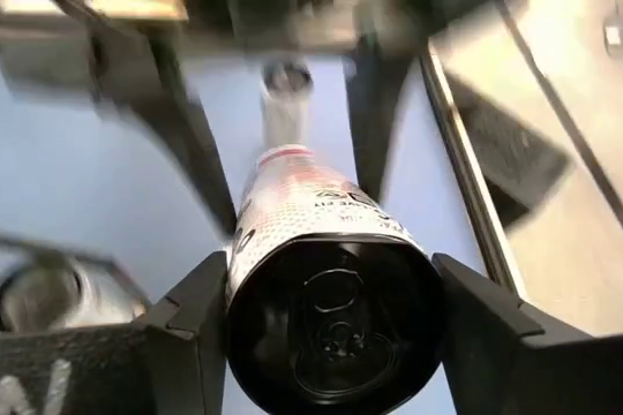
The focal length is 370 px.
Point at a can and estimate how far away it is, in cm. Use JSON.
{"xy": [336, 317], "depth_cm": 8.6}
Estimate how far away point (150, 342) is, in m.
0.047
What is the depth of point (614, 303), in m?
1.433
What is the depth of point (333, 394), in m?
0.087
